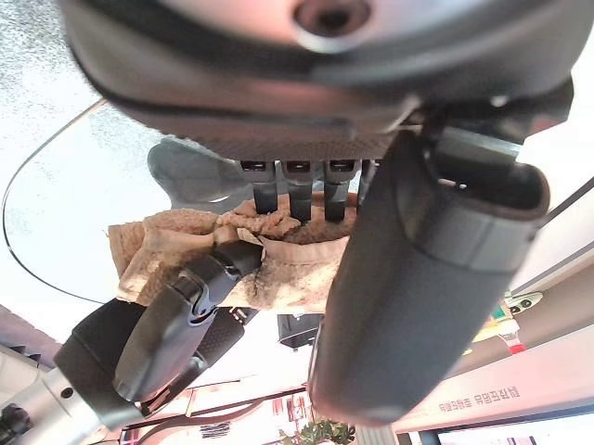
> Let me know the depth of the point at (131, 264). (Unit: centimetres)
19.6 cm
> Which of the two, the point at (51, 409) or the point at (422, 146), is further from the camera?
the point at (51, 409)
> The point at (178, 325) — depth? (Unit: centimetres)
17.7 cm
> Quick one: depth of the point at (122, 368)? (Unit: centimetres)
18.2 cm
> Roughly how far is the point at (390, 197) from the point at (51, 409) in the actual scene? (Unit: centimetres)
25.6 cm
